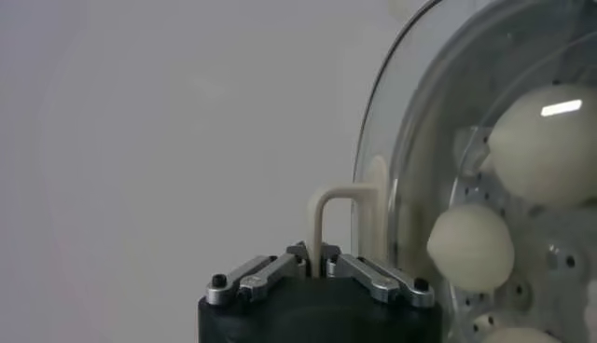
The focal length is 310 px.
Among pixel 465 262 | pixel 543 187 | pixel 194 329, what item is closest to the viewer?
pixel 543 187

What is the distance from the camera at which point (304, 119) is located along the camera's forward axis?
520 millimetres

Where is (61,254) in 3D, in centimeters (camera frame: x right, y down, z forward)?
(-40.5, 13.9, 51.4)

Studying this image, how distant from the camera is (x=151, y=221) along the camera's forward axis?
0.516 m

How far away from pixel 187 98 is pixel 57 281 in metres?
0.381

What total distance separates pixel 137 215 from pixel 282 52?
36.9cm

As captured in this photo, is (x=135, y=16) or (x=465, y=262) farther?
(x=135, y=16)

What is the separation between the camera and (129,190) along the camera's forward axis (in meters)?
0.516

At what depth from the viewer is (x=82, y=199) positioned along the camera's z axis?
0.515 m

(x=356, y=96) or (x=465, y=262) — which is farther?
(x=356, y=96)

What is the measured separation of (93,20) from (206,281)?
480 millimetres

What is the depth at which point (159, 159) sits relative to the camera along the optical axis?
0.516 metres

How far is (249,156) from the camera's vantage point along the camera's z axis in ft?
1.698

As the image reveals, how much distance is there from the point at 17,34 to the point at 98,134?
0.212m

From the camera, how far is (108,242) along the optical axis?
51.5 centimetres

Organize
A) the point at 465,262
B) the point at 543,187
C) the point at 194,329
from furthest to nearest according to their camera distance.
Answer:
the point at 194,329, the point at 465,262, the point at 543,187

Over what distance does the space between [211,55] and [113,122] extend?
7.91 inches

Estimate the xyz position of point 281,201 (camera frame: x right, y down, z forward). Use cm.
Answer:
(-3.2, 4.9, 51.8)

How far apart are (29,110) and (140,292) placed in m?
0.359

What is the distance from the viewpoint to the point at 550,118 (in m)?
0.176

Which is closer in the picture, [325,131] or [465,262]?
[465,262]

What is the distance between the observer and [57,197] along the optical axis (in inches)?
20.27

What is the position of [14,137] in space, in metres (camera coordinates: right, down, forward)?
(-0.480, -0.059, 0.511)
